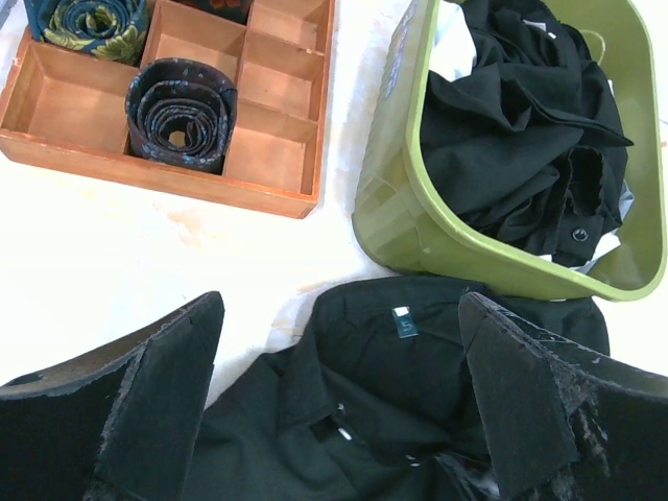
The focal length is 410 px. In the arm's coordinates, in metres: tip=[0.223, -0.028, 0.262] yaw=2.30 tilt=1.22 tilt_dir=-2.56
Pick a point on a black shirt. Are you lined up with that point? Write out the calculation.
Black shirt: pixel (360, 412)
Going straight down, the gripper lands at: (245, 354)
Offset right in the image ≈ 0.078 m
Offset up in the image ≈ -0.047 m
Image right, in the arm's axes = (cos(yaw), sin(yaw)) = (cos(2.30), sin(2.30)) = (-0.666, 0.746)
Image up, in the arm's axes = (-sin(yaw), cos(yaw)) = (-0.746, -0.666)
Move = offset right * image right + offset up * image up = 0.078 * (-0.666, 0.746) + (-0.047) * (-0.746, -0.666) = (-0.017, 0.089) m
New position = tip + move = (0.223, -0.028) + (-0.017, 0.089) = (0.206, 0.061) m
Length of the move = sqrt((-0.017)^2 + 0.089^2) = 0.091 m
Lined up (within 0.02 m)? 0.091 >= 0.02, so no
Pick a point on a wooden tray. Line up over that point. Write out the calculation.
Wooden tray: pixel (64, 122)
Going straight down, the gripper lands at: (245, 354)
Offset right in the image ≈ -0.180 m
Offset up in the image ≈ 0.197 m
Image right, in the arm's axes = (cos(yaw), sin(yaw)) = (cos(2.30), sin(2.30)) = (-0.666, 0.746)
Image up, in the arm's axes = (-sin(yaw), cos(yaw)) = (-0.746, -0.666)
Move = offset right * image right + offset up * image up = -0.180 * (-0.666, 0.746) + 0.197 * (-0.746, -0.666) = (-0.027, -0.265) m
New position = tip + move = (0.223, -0.028) + (-0.027, -0.265) = (0.196, -0.293) m
Length of the move = sqrt((-0.027)^2 + (-0.265)^2) = 0.266 m
Lined up to begin with (within 0.02 m)? 0.266 >= 0.02, so no
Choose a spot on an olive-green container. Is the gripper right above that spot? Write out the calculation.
Olive-green container: pixel (407, 230)
Going straight down, the gripper lands at: (245, 354)
Offset right in the image ≈ 0.111 m
Offset up in the image ≈ 0.096 m
Image right, in the arm's axes = (cos(yaw), sin(yaw)) = (cos(2.30), sin(2.30)) = (-0.666, 0.746)
Image up, in the arm's axes = (-sin(yaw), cos(yaw)) = (-0.746, -0.666)
Move = offset right * image right + offset up * image up = 0.111 * (-0.666, 0.746) + 0.096 * (-0.746, -0.666) = (-0.146, 0.019) m
New position = tip + move = (0.223, -0.028) + (-0.146, 0.019) = (0.077, -0.009) m
Length of the move = sqrt((-0.146)^2 + 0.019^2) = 0.147 m
Lined up (within 0.02 m)? 0.147 >= 0.02, so no
